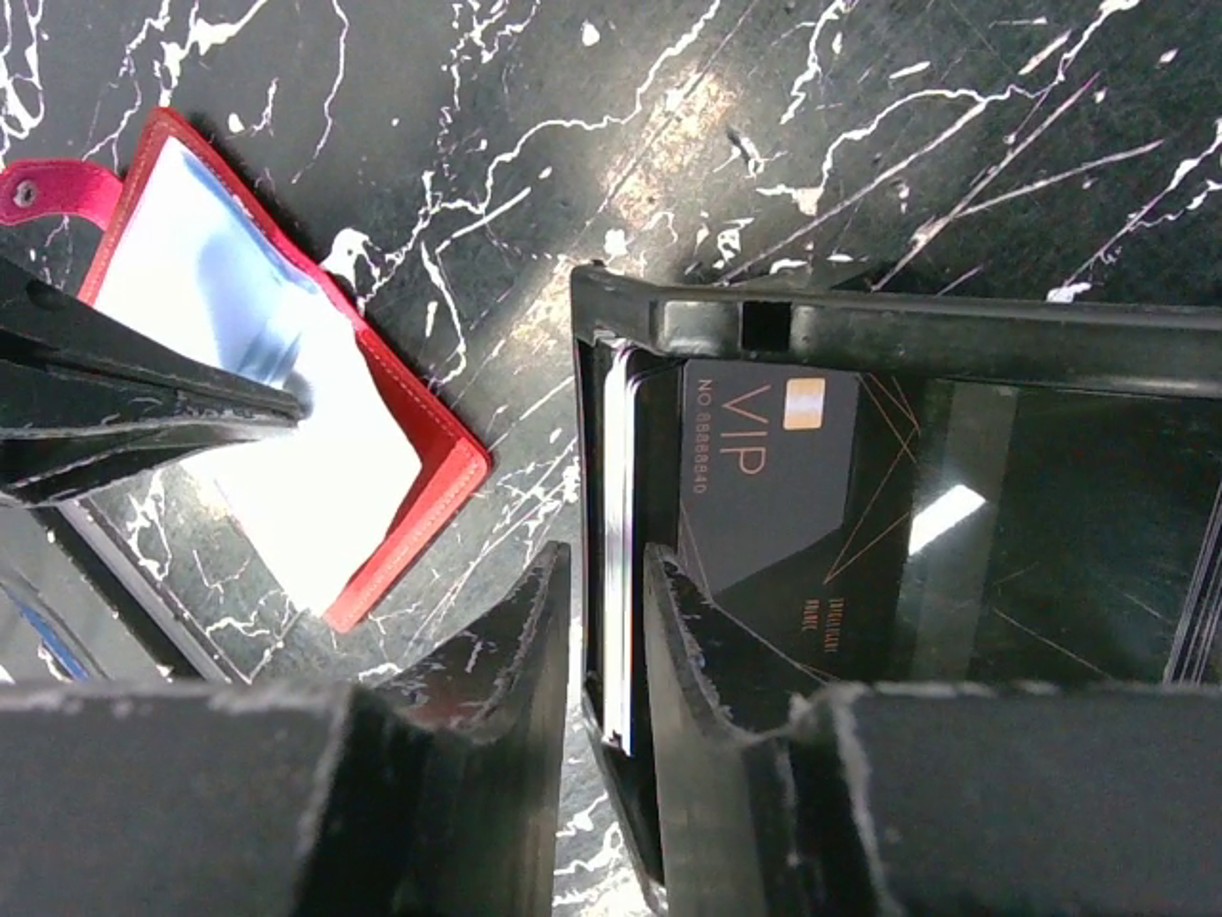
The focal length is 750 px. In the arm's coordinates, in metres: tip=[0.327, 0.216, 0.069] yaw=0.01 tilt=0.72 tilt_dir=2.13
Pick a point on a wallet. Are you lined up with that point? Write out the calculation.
Wallet: pixel (41, 186)
Spot straight below the gripper: (609, 564)
Offset right in the image ≈ -0.211 m
Offset up in the image ≈ 0.082 m
Image right, in the arm's axes = (cos(yaw), sin(yaw)) = (cos(0.01), sin(0.01)) = (1.000, 0.010)
Image up, in the arm's axes = (-sin(yaw), cos(yaw)) = (-0.010, 1.000)
Move = offset right × image right + offset up × image up = -0.211 × (1.000, 0.010) + 0.082 × (-0.010, 1.000) = (-0.212, 0.080) m
New position = tip + move = (0.327, 0.216) + (-0.212, 0.080) = (0.115, 0.296) m
Length of the move = √((-0.212)² + 0.080²) = 0.227 m
Lined up (within 0.02 m)? 0.227 ≥ 0.02, so no
